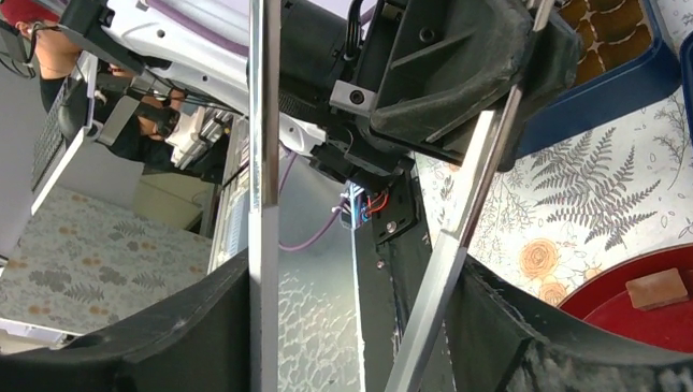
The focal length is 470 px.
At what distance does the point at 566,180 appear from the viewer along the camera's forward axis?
1.437 feet

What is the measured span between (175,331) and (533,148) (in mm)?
461

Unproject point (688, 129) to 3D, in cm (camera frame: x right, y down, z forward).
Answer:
(28.1, -5.5, 37.2)

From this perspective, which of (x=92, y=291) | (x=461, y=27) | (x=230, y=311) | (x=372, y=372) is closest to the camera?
(x=230, y=311)

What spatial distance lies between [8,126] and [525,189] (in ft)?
8.026

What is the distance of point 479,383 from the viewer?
0.096 meters

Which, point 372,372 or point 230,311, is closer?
point 230,311

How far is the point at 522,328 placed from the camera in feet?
0.258

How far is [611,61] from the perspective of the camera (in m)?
0.407

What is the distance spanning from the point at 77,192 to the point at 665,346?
8.259 feet

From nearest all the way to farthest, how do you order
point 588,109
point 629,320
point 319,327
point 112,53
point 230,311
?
point 230,311 < point 629,320 < point 112,53 < point 588,109 < point 319,327

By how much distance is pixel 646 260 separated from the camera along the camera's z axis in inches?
13.11

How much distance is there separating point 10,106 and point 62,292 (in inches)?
37.13

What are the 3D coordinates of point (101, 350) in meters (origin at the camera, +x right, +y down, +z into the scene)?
(-0.033, 0.021, 0.063)

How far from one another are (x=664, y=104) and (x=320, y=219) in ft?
1.609

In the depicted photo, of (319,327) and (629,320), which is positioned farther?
(319,327)

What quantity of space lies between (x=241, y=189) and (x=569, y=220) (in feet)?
2.568

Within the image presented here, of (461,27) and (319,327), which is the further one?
(319,327)

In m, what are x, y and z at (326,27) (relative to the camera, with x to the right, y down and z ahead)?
(-0.011, -0.093, 0.255)

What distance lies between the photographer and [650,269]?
33.5 centimetres

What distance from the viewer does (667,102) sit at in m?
0.393

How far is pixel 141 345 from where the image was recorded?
0.069 m

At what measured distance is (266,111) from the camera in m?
0.111
